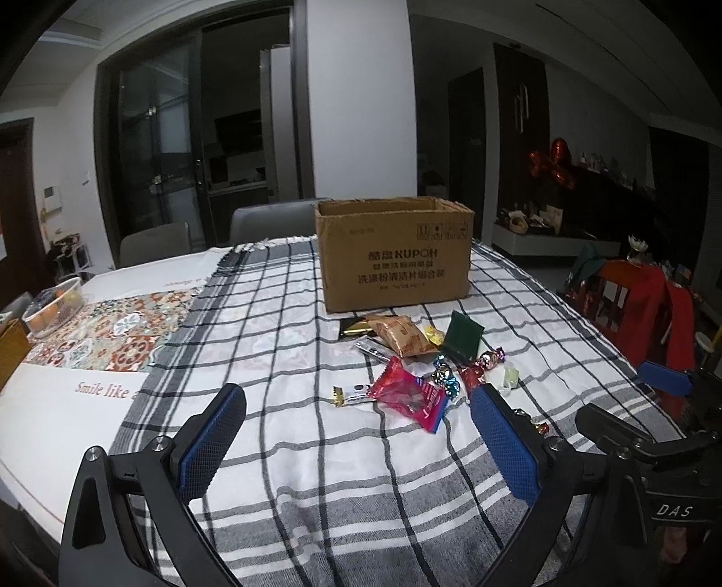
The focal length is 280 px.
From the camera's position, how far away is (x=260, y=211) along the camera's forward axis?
0.853m

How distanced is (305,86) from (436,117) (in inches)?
103.77

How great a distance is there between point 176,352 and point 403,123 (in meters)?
1.556

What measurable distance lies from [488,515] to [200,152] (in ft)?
6.313

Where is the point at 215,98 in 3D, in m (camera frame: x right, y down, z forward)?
(-1.859, -2.741, 2.512)

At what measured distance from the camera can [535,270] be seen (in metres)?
2.306

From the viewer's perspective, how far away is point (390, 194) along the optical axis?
1519 millimetres

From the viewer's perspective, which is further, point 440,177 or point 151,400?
point 440,177

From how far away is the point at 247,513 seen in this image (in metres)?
0.165

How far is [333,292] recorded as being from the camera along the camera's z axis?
40.6 centimetres

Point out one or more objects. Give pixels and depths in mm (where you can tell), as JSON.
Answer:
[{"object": "green packet", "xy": [465, 337], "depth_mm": 339}, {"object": "open cardboard box", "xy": [393, 258], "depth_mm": 390}, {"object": "tan packet", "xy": [402, 337], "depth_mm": 309}, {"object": "patterned runner", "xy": [113, 334]}, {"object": "pink packet", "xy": [413, 398], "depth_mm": 251}]

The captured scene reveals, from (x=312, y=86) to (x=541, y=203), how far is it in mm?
2403

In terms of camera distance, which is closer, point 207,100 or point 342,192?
point 342,192

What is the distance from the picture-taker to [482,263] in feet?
1.944

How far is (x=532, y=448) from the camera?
62 millimetres

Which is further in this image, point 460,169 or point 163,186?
point 460,169

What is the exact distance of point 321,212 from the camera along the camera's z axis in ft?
1.571

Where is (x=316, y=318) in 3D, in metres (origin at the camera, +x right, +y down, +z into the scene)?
(-0.061, 0.017, 0.413)
